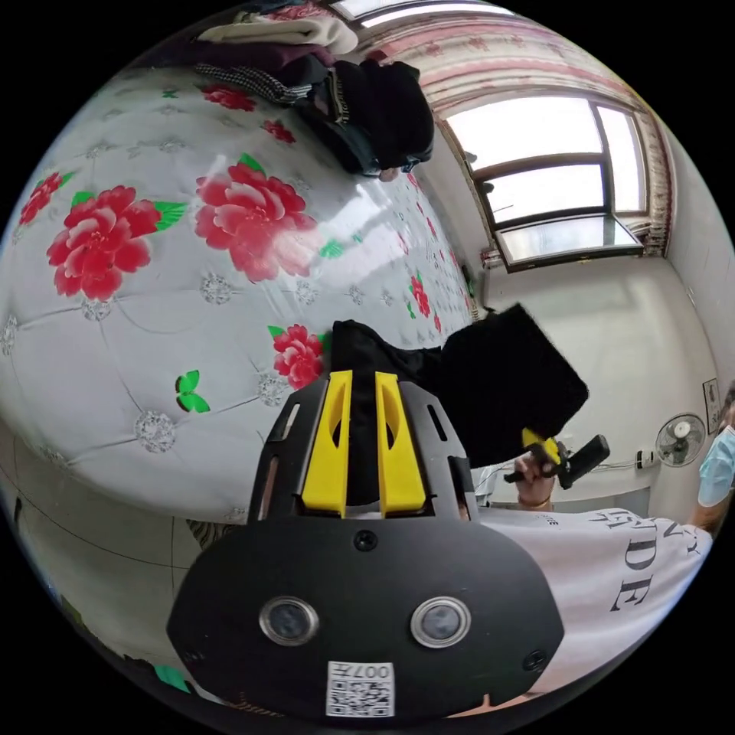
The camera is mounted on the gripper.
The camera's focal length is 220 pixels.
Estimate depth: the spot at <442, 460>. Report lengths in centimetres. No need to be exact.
It's about 7 centimetres away.

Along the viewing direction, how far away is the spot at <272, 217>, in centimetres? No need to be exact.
It's 21 centimetres away.

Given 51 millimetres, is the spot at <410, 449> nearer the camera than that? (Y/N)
N

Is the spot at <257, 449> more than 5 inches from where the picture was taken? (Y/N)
Y

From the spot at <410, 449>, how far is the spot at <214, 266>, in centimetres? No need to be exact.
Somewhere around 22 centimetres.

